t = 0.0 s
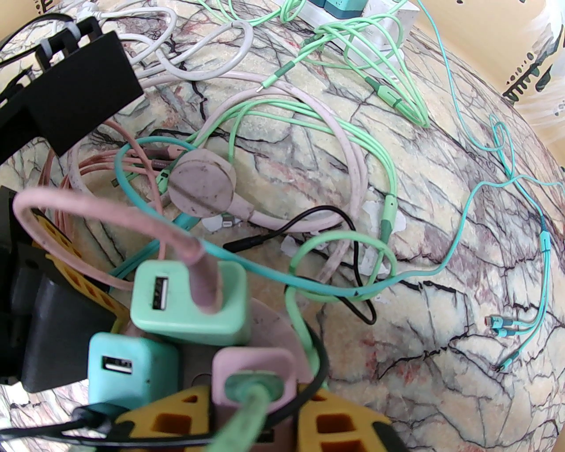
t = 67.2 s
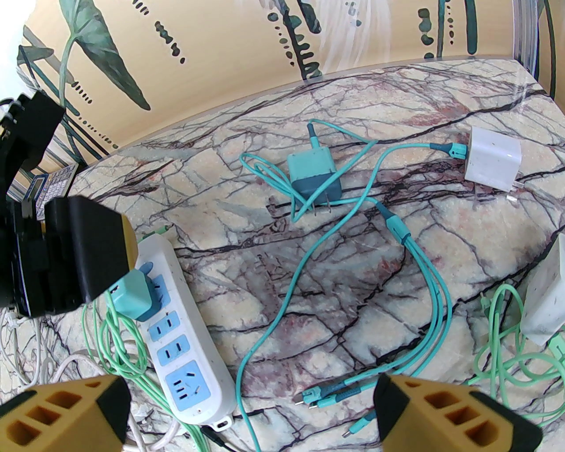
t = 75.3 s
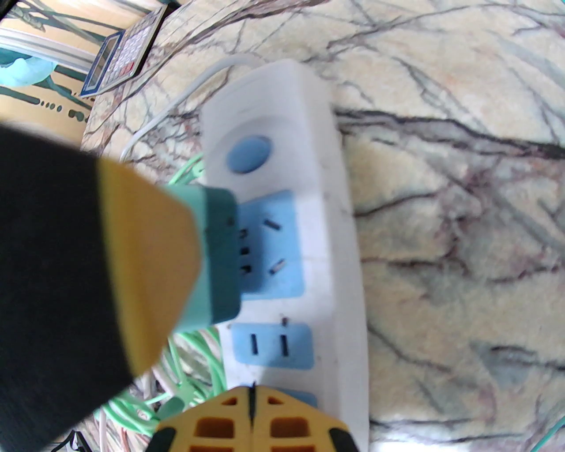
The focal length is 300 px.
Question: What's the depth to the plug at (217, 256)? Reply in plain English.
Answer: About 3.2 inches.

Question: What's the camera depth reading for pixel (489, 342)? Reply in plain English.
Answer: Close to 2.9 inches.

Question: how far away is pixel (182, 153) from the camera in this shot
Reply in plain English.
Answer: The camera is 8.4 inches from pixel (182, 153).

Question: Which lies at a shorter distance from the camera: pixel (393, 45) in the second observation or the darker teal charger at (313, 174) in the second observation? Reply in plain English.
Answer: I'd say the darker teal charger at (313, 174) in the second observation.

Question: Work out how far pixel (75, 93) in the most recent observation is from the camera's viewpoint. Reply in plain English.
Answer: 20.1 inches or so.

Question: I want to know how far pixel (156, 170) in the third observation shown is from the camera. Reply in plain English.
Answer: Somewhere near 9.4 inches.

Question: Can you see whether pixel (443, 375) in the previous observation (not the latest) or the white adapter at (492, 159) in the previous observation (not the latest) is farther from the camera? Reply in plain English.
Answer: Looks like the white adapter at (492, 159) in the previous observation (not the latest).

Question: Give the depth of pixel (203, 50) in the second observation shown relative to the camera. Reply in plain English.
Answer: 14.2 inches, roughly.

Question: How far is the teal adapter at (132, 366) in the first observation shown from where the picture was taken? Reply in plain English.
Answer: 3.4 inches, roughly.

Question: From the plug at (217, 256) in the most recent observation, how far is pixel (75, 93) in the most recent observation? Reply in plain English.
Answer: Around 25.7 inches.

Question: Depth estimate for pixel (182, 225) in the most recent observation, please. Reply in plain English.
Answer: About 2.5 inches.

